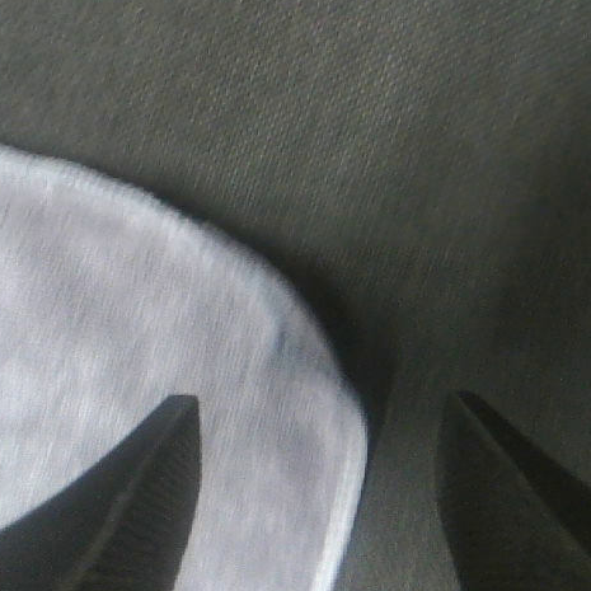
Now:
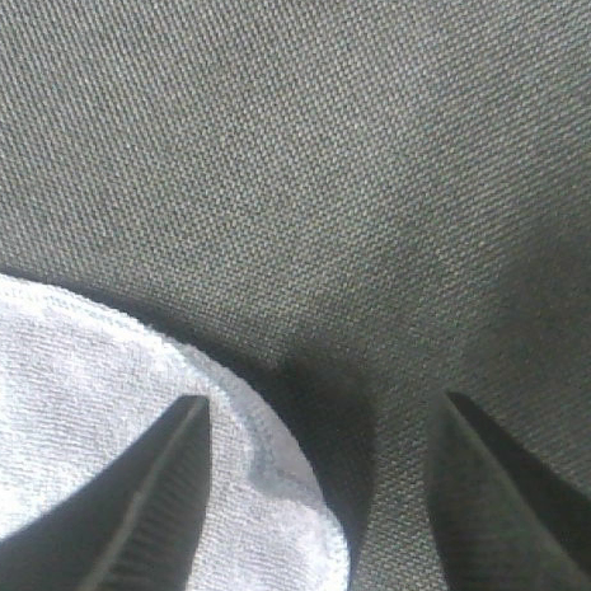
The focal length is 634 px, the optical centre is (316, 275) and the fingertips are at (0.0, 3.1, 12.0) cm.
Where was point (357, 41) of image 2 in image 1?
out of view
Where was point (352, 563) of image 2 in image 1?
[371, 442]
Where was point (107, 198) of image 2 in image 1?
[117, 68]
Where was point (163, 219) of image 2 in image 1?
[176, 92]
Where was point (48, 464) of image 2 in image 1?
[64, 350]
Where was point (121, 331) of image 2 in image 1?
[135, 212]
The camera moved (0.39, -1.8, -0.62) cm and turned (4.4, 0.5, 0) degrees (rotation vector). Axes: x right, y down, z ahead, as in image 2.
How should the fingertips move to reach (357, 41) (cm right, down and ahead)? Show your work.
Same point in image 1: out of view, so can't triangulate
Depth ~ 15.6 cm
Right of the camera = (x - centre x) * depth / focal length = (357 - 316) * 15.6 / 634 = 1.0 cm
Down from the camera = (y - centre y) * depth / focal length = (41 - 275) * 15.6 / 634 = -5.8 cm
From the fingertips = (right, down, depth) - fingertips = (1.0, -5.8, 15.6) - (0.0, 3.1, 12.0) = (1.0, -8.9, 3.6) cm
Between the fingers? no
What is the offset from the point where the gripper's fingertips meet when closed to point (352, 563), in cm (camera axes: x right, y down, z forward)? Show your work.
Same point in image 1: (371, 442)
Lens distortion: small
With the camera's turn undone = (371, 442) rotated by (-4.4, -0.5, 0) degrees = (367, 495)
Disparity in y = 495 - 563 = -68 px
Pixels from centre = 495 - 275 = 220 px
Depth = (focal length * move down - pixels from centre * move ahead) / disparity = (634 * (-1.8) - 220 * (-0.62)) / (-68) = (-1141.2 - (-136.4)) / (-68) = -1004.8 / (-68) = 14.8 cm
Right of the camera = (x - centre x) * depth / focal length = (352 - 316) * 14.8 / 634 = 0.8 cm
Down from the camera = (y - centre y) * depth / focal length = (563 - 275) * 14.8 / 634 = 6.7 cm
From the fingertips = (right, down, depth) - fingertips = (0.8, 6.7, 14.8) - (0.0, 3.1, 12.0) = (0.8, 3.6, 2.8) cm
Between the fingers? no
